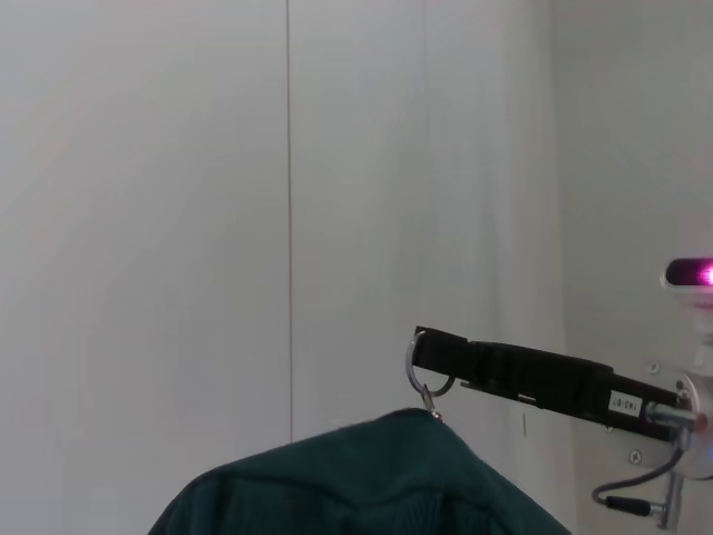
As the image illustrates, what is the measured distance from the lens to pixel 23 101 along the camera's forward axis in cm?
45.0

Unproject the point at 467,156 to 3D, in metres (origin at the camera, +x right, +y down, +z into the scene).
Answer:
(0.193, -0.187, 1.112)

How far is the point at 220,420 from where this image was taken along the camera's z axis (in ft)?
1.897

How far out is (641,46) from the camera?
5.078ft

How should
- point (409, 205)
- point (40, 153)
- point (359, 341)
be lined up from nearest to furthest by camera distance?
point (40, 153) → point (359, 341) → point (409, 205)

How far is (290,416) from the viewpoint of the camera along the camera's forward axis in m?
0.662

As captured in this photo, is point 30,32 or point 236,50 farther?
point 236,50

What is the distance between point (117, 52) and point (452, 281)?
62.5cm

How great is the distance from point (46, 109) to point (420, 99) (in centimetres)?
61.4

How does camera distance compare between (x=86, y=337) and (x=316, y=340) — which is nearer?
(x=86, y=337)

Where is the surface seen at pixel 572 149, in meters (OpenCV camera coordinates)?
(0.522, -0.283, 1.600)

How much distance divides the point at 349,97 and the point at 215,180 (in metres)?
0.272

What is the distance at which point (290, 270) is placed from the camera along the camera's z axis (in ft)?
2.221

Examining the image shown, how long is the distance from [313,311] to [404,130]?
33.9 centimetres

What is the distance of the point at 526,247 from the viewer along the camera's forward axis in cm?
134.8

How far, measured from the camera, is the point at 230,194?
612 millimetres

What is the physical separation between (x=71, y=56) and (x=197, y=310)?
214mm

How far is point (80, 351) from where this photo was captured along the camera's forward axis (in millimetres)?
469

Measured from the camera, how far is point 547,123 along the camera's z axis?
5.124ft

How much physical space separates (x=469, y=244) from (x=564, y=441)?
0.619m

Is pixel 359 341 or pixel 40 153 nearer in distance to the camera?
pixel 40 153

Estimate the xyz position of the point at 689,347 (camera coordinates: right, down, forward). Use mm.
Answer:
(704, 159, 1421)

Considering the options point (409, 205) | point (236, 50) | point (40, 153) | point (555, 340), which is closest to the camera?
point (40, 153)
